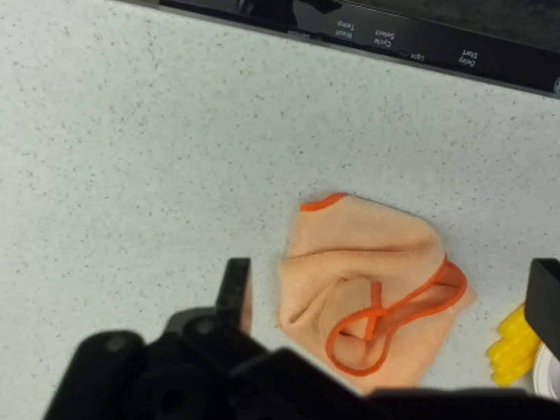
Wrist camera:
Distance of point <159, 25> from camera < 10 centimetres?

nope

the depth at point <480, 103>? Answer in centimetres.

33.9 centimetres

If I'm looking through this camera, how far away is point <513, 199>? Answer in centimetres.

37.5 centimetres

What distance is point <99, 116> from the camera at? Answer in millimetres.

330 millimetres

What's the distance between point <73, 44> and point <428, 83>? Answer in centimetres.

22.2 centimetres

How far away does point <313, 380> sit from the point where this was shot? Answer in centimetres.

9.0 centimetres

